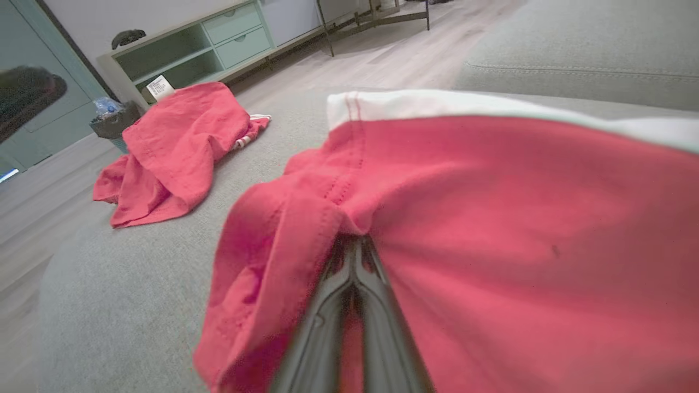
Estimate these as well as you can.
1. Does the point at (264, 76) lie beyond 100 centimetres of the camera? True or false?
True.
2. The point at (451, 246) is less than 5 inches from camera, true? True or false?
True.
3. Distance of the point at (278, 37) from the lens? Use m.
2.006
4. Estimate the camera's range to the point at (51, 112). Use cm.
198.3
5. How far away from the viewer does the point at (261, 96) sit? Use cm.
179.2
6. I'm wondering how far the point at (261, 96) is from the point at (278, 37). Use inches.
23.2
